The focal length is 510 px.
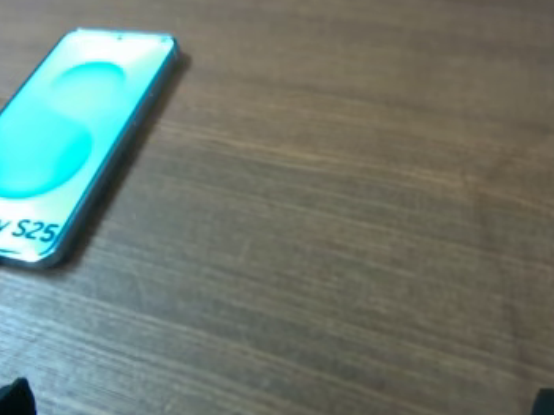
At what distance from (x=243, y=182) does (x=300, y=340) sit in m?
0.08

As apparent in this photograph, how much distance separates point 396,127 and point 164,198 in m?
0.11

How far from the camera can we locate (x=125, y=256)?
0.659ft

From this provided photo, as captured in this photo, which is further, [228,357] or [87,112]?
[87,112]

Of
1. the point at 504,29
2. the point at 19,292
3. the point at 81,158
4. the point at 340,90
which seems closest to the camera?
the point at 19,292

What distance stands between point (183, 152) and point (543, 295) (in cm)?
15.9

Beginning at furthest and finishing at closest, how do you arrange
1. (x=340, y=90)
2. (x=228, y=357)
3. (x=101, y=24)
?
(x=101, y=24)
(x=340, y=90)
(x=228, y=357)

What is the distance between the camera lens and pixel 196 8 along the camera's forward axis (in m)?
0.31

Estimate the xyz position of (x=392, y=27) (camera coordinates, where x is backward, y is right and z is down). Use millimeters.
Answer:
(-288, 64, -100)

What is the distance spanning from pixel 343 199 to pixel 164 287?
80 millimetres

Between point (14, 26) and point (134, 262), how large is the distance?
203mm

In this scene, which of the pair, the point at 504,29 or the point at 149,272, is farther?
the point at 504,29

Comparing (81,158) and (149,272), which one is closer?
(149,272)

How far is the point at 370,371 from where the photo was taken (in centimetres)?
16.6

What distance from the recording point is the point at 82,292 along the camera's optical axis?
0.19 m

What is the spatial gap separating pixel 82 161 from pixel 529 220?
18.6 centimetres

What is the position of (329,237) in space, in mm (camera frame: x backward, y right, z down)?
(-201, 20, 12)

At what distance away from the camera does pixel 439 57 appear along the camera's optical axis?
26.9cm

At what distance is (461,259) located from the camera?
19.1cm

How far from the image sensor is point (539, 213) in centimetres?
20.2

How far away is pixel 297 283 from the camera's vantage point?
18.9cm

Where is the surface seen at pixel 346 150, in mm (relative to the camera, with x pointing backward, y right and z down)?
(-230, 31, -25)

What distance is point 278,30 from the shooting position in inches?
11.50
